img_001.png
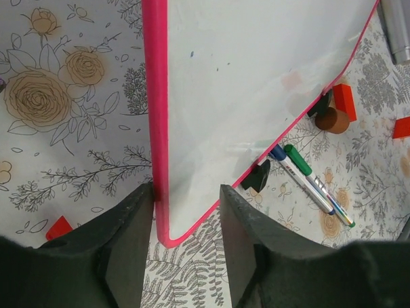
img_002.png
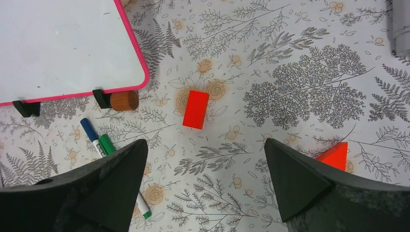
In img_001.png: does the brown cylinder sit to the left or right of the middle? right
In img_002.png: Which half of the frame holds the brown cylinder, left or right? left
